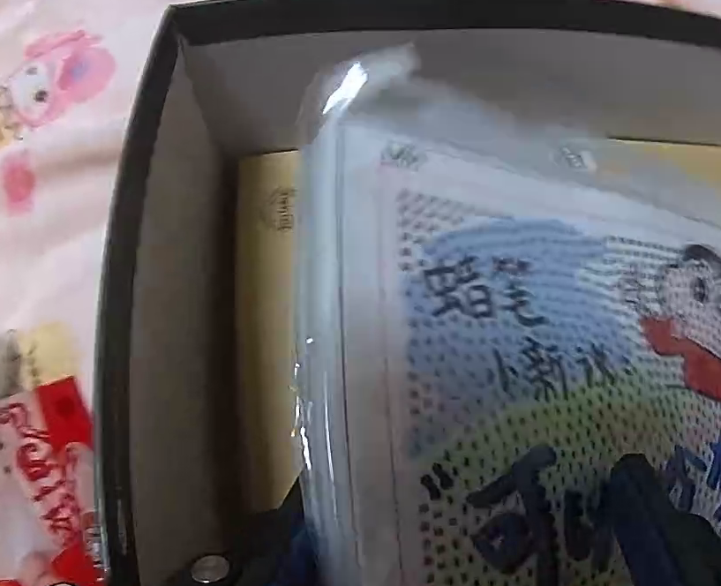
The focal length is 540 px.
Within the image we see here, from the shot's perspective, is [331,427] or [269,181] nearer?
[331,427]

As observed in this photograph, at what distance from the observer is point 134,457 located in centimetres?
10.6

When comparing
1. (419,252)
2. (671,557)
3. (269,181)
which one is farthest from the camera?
(269,181)

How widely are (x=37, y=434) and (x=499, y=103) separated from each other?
0.698 feet

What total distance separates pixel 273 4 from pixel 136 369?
0.109 m

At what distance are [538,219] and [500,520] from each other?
0.073m

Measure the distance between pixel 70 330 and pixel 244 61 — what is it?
0.421 feet

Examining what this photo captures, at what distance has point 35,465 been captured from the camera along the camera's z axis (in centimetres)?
17.1

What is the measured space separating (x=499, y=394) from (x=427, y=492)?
26 millimetres

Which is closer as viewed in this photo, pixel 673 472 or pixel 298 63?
pixel 673 472

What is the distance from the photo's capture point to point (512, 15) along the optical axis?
150 mm

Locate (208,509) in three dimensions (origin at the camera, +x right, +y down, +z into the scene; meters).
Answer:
(-0.046, 0.060, 0.144)

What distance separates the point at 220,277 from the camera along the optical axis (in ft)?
0.616

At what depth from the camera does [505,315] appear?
0.381ft

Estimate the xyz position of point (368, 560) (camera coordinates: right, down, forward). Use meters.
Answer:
(0.000, 0.048, 0.091)

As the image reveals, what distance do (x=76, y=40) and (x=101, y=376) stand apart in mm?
249

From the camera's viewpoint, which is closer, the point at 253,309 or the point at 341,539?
the point at 341,539

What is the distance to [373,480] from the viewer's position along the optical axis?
96mm

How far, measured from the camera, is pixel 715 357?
0.441 ft

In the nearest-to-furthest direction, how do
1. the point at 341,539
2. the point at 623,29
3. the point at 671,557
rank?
the point at 671,557
the point at 341,539
the point at 623,29

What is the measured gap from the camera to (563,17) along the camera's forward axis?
149 mm

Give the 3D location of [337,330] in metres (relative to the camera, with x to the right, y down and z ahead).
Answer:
(-0.004, 0.007, 0.104)

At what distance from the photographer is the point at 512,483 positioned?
104 millimetres
